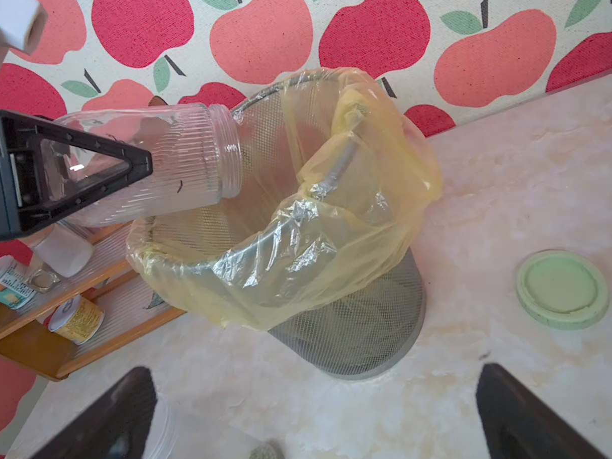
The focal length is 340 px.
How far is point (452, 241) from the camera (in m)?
0.46
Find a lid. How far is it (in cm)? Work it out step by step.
Location: (561, 286)
Edges: (562, 250), (562, 329)
Size in the image = 329 − 250 = 79 px
Actual size ≈ 8.3 cm
Distance from the camera = focal length × actual size / size in the image = 340 × 8.3 / 79 = 35.7 cm
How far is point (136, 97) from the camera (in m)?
0.67
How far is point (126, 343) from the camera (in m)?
0.65
